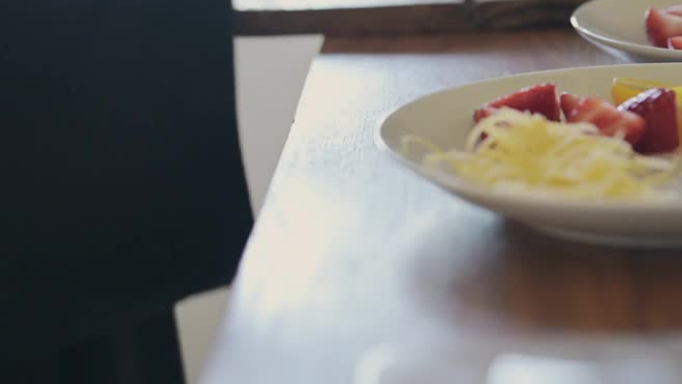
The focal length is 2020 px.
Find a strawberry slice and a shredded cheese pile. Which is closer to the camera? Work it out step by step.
Strawberry slice: at (526, 102), depth ≈ 96.3 cm
Shredded cheese pile: at (549, 159), depth ≈ 87.2 cm
Compare the depths: 87.2 < 96.3
Closer to the camera: shredded cheese pile
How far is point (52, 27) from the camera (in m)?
1.161
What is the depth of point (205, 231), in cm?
122.3
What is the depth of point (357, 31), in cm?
139.5
